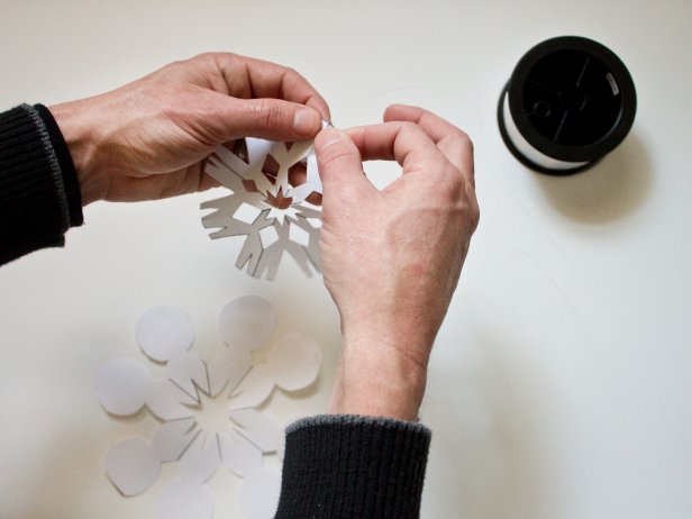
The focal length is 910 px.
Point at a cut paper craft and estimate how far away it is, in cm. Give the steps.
Location: (266, 203)
Opposite edges: (247, 138), (275, 276)
Size in the image = √((275 − 247)² + (276 − 138)²) = 141 px
Physical size ≈ 8.0 cm
Distance from the camera = focal length × physical size ÷ size in the image = 910 × 8.0 ÷ 141 = 51.6 cm
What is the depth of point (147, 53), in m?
0.58
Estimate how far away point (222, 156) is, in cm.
50.6
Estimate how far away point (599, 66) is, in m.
0.55
